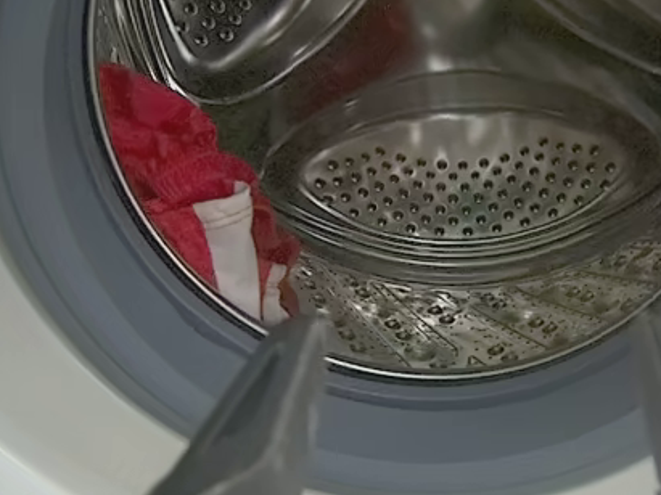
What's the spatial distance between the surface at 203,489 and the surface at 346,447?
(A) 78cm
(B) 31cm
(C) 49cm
(B) 31cm

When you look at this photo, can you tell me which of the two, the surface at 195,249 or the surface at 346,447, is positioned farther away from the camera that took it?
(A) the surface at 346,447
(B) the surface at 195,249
(B) the surface at 195,249

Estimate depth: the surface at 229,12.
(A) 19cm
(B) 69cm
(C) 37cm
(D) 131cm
(B) 69cm

